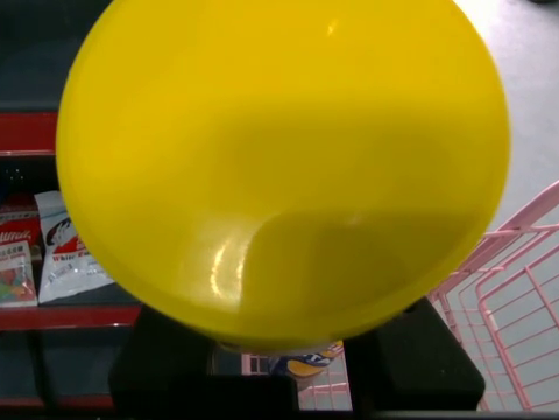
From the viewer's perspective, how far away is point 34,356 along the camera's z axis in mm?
956

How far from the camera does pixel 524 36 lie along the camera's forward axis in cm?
246.0

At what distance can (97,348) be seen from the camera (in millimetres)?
980

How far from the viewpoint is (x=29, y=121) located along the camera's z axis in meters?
0.329

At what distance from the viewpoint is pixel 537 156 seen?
1867mm

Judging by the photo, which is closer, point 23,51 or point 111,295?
point 23,51

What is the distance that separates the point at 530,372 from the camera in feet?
3.959

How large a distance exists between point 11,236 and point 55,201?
0.326 feet

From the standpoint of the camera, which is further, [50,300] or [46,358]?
[46,358]

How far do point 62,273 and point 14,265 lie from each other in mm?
90

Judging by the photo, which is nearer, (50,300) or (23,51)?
(23,51)

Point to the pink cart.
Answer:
(558, 268)

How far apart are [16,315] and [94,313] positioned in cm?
14.0

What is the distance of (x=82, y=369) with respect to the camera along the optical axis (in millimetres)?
952

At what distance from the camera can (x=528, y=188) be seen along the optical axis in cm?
173.5

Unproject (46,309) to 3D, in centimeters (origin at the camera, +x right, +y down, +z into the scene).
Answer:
(-41.7, 17.8, 63.9)

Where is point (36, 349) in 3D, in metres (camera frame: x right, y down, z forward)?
(-0.657, 0.377, 0.966)

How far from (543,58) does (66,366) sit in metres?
2.792
